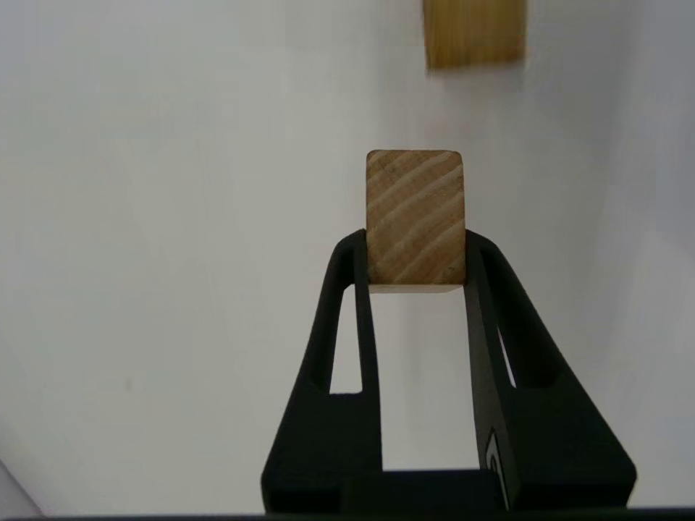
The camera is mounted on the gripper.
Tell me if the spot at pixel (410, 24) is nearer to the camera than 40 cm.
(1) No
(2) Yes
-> (2) Yes
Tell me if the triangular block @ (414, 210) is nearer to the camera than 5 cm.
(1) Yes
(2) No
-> (2) No
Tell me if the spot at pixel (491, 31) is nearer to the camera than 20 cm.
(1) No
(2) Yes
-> (2) Yes
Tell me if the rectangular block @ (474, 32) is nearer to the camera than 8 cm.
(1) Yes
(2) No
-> (2) No
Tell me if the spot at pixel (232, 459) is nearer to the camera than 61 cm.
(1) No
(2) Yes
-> (2) Yes
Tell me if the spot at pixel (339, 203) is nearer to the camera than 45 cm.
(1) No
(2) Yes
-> (2) Yes
